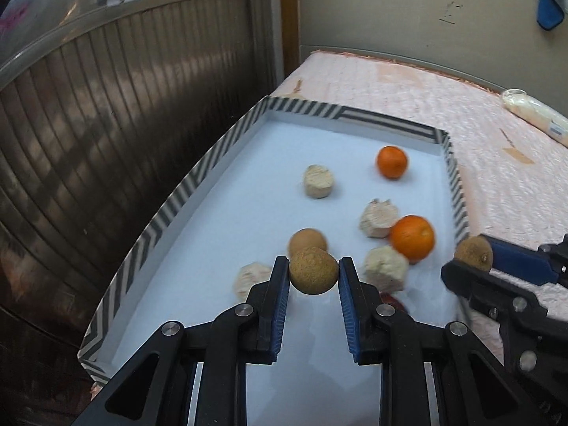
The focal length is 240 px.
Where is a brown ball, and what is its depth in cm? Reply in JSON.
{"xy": [314, 271], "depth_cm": 10.8}
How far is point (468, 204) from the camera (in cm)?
21.4
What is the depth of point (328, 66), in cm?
47.6
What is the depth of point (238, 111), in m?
0.54
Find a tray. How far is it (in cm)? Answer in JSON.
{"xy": [235, 210], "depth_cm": 20.3}
